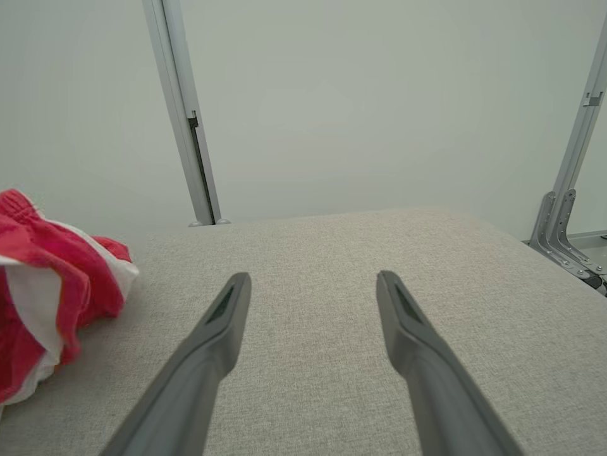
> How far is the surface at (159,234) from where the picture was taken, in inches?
Approximately 18.3 inches
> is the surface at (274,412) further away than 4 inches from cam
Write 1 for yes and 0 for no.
1
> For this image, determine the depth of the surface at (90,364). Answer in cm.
Approximately 23.2 centimeters
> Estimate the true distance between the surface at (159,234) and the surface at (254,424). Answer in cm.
Approximately 35.0 centimeters
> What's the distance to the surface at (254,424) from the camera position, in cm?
Approximately 18.7 centimeters
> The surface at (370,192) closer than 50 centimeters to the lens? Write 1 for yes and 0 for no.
0
